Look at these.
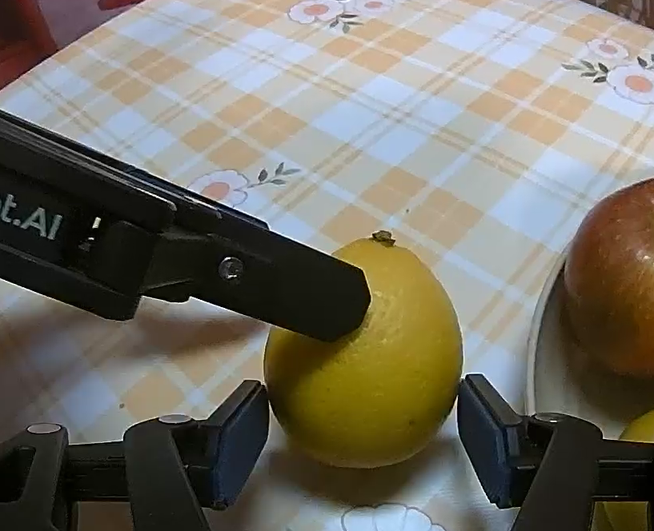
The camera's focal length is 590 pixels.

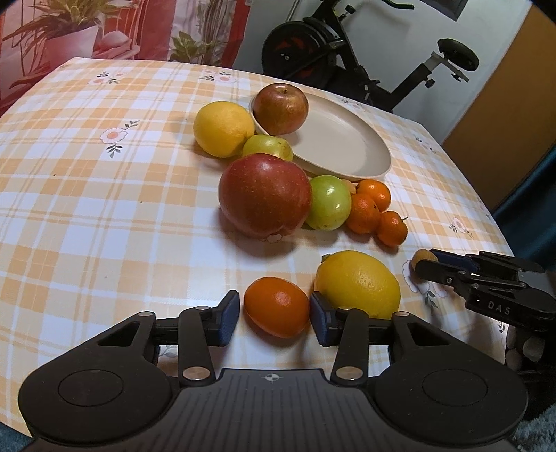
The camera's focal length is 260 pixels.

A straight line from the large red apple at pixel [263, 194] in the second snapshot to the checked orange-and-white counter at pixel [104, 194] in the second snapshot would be 13.9 centimetres long.
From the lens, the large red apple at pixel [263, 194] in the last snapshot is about 16.9 centimetres away.
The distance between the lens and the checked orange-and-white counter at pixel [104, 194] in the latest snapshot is 18.7 centimetres.
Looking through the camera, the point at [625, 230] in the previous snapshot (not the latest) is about 15.2 centimetres away.
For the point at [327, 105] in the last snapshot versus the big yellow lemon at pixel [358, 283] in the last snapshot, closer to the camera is the big yellow lemon at pixel [358, 283] in the last snapshot.
